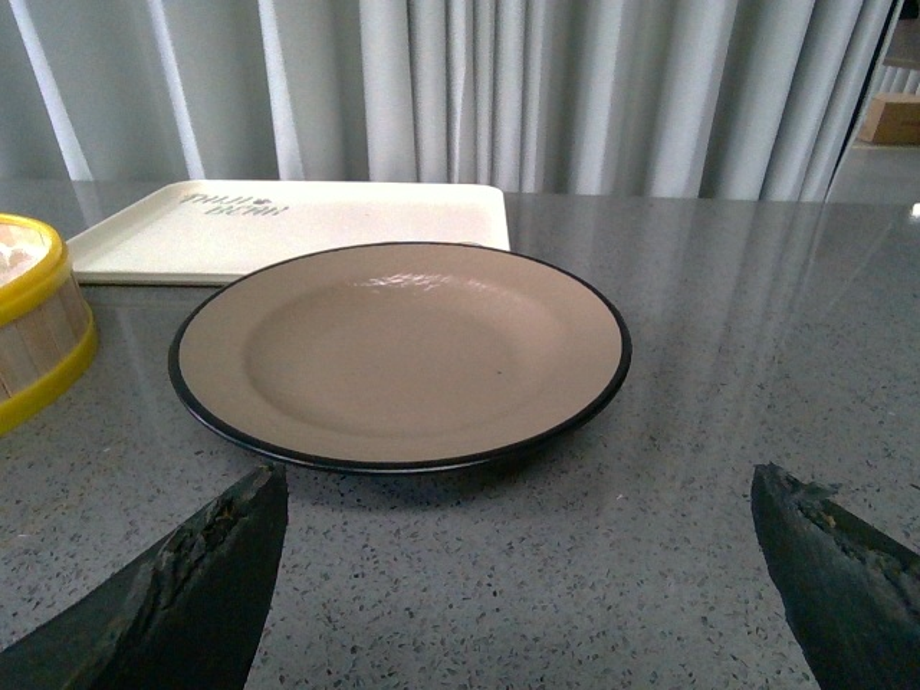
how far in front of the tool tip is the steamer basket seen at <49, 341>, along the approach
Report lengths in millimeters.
193 millimeters

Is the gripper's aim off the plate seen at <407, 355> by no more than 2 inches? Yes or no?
No

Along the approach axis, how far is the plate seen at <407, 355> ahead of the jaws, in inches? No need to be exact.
8 inches

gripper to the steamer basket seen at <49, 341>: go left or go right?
Left

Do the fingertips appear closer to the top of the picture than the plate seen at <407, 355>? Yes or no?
No

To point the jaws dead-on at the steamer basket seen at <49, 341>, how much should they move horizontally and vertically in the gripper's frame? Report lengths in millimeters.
232 millimeters to the left, then 80 millimeters down

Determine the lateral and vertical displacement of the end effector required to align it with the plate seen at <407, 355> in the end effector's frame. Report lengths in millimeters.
39 millimeters to the left, then 94 millimeters down

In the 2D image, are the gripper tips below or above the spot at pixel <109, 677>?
Above

